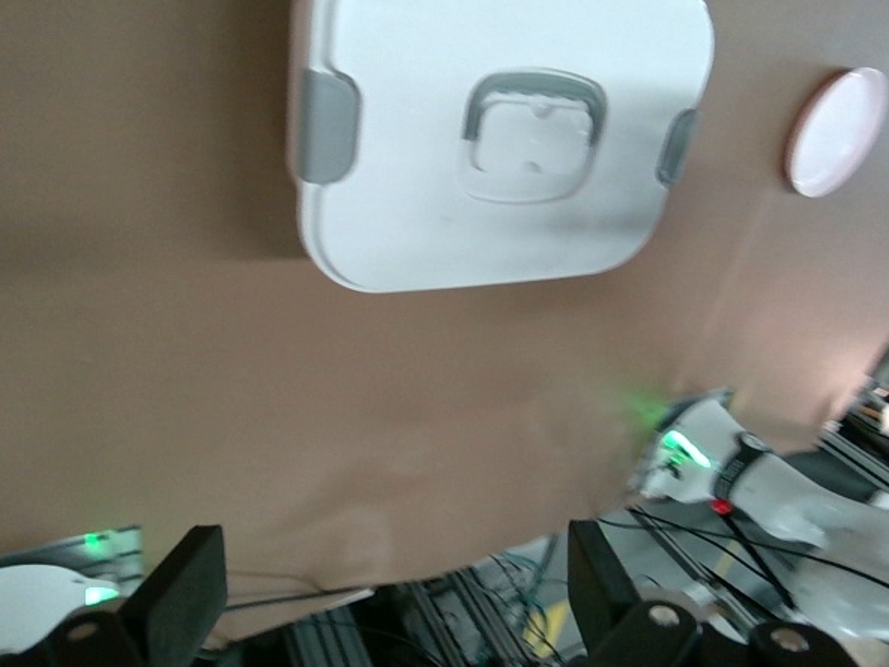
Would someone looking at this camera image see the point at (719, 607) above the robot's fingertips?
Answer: no
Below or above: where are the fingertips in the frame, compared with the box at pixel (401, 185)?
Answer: below
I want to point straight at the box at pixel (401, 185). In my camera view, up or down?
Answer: up
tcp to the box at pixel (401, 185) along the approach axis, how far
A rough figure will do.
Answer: 10 in
